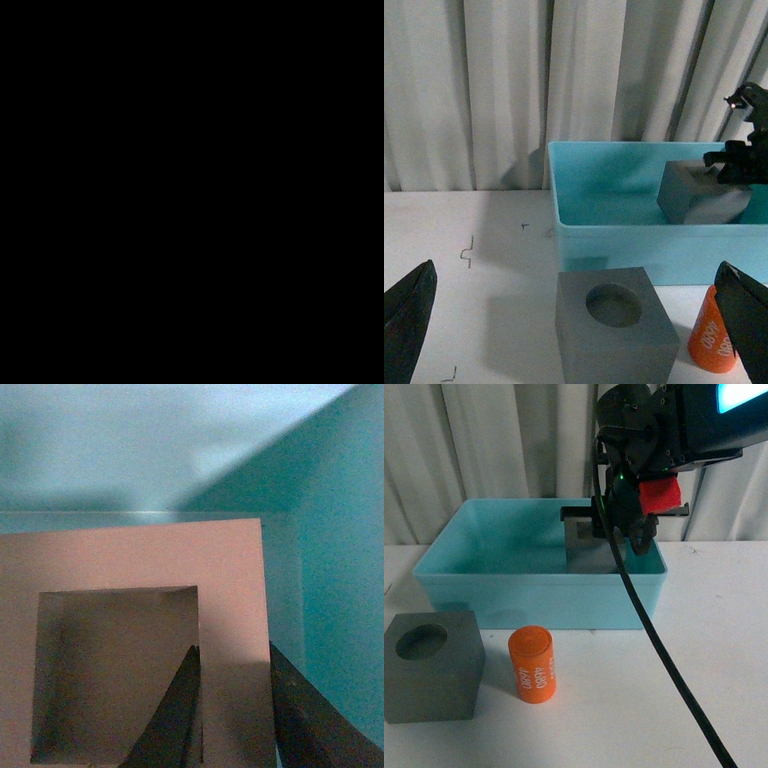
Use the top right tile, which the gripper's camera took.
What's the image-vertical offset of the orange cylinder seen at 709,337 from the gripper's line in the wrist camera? That's 20.9 centimetres down, gripper frame.
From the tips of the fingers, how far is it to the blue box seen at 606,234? Roughly 28.4 centimetres.
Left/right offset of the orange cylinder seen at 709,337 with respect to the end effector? Around 15.4 centimetres to the right.
